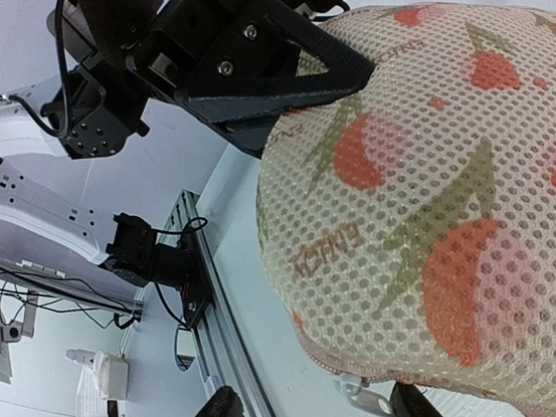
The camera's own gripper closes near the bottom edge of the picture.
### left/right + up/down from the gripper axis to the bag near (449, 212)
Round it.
Move the gripper 3 centimetres to the right and 6 centimetres up.

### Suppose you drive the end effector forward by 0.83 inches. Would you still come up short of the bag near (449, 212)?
No

